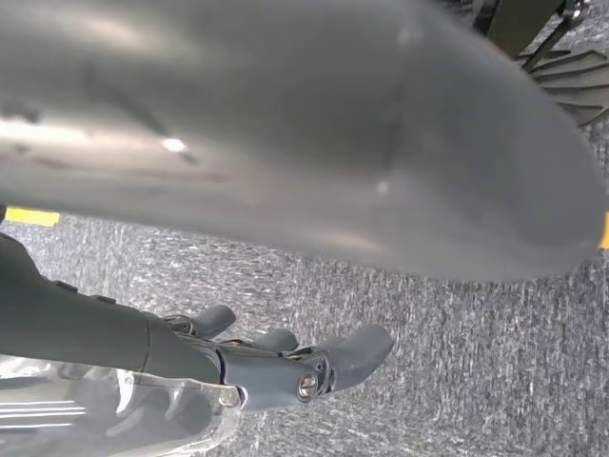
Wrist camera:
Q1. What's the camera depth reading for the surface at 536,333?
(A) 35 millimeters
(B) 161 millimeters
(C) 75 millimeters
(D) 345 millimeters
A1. (D) 345 millimeters

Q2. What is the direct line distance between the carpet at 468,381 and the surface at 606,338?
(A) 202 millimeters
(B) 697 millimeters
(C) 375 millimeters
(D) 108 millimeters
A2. (D) 108 millimeters

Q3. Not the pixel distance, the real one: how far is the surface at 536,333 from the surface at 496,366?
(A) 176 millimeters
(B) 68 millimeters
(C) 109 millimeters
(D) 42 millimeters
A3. (D) 42 millimeters

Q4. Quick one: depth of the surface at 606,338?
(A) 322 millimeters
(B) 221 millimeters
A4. (A) 322 millimeters

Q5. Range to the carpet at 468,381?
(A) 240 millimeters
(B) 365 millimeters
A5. (B) 365 millimeters

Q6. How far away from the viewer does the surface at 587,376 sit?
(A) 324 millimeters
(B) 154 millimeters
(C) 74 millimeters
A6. (A) 324 millimeters

